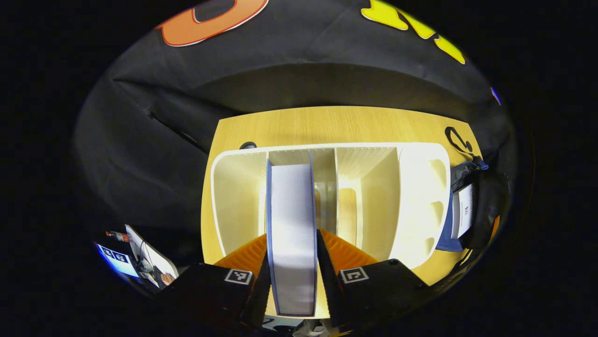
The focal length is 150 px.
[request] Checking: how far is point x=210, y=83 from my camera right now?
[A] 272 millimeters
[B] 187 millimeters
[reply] A
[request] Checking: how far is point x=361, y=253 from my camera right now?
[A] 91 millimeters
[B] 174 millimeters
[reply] A
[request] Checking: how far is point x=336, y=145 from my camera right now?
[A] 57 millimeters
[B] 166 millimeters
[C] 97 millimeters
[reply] B
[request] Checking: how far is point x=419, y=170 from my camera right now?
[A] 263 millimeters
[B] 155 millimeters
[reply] B
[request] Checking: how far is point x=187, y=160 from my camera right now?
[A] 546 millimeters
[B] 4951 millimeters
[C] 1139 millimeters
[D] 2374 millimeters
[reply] A
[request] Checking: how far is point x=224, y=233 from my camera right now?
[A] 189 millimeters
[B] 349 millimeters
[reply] A
